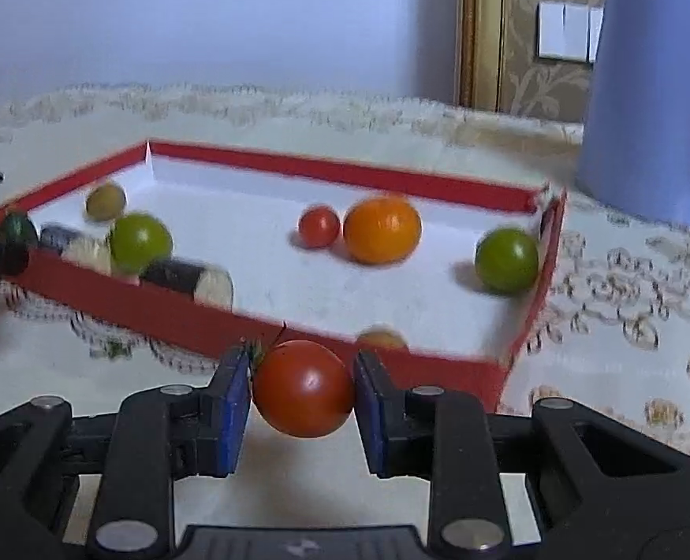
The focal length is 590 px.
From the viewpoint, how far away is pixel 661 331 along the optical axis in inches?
11.00

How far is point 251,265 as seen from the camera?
0.338 meters

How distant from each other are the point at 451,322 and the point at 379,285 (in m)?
0.050

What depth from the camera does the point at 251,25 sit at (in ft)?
3.369

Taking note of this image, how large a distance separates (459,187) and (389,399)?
0.290 meters

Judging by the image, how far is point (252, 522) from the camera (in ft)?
0.599

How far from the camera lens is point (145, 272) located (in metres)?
0.264

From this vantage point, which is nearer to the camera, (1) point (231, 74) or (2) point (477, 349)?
(2) point (477, 349)

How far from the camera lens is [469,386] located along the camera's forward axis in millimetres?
210

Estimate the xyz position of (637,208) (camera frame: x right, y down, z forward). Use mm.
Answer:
(227, -51, 415)

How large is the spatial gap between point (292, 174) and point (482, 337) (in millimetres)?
201

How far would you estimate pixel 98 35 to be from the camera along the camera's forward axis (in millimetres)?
1072

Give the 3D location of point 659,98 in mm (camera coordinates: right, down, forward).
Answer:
(236, -128, 377)

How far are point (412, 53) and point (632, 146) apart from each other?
68.9 centimetres

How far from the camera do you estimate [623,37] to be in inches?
15.32

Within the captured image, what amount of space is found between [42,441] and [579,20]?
0.989 m

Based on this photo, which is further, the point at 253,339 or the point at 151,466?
the point at 253,339

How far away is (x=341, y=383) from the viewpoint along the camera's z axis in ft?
0.447

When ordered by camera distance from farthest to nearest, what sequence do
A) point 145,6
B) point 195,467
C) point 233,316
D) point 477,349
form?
point 145,6 > point 477,349 > point 233,316 > point 195,467

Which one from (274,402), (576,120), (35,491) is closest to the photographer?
(35,491)

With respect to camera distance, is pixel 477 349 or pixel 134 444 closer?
pixel 134 444

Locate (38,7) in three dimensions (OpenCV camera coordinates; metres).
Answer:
(-0.665, -0.585, 1.058)

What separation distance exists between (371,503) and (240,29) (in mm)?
1025
